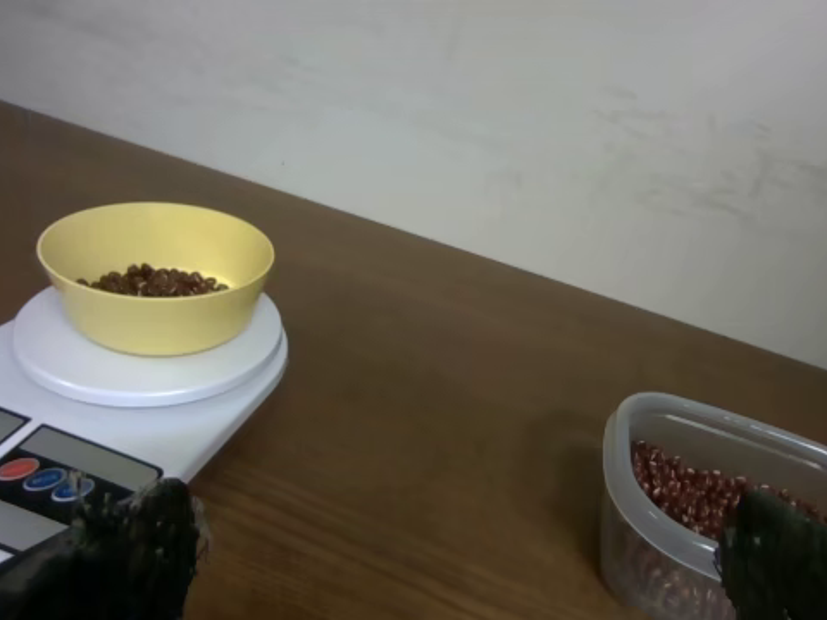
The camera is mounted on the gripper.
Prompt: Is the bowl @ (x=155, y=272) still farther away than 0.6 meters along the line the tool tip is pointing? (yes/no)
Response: No.

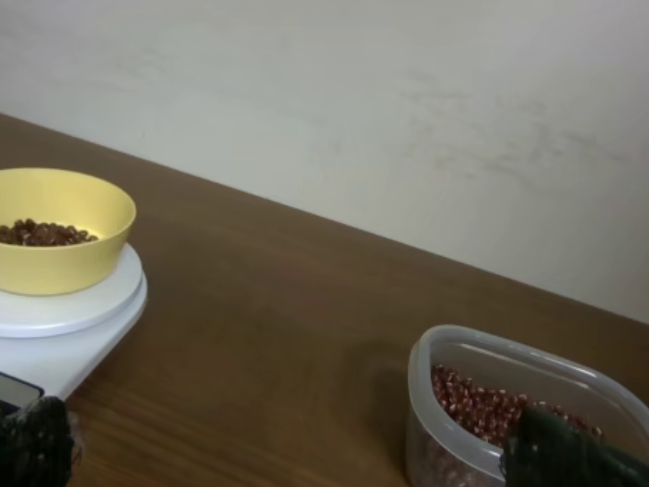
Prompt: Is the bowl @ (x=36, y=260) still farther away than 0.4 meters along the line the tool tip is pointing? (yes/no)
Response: No.

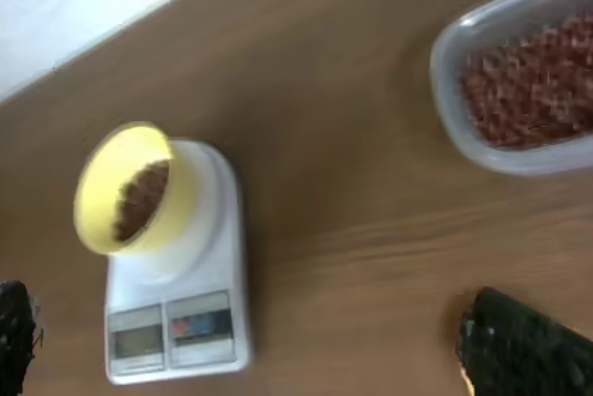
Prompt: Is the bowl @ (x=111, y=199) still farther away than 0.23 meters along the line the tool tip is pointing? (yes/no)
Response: Yes.

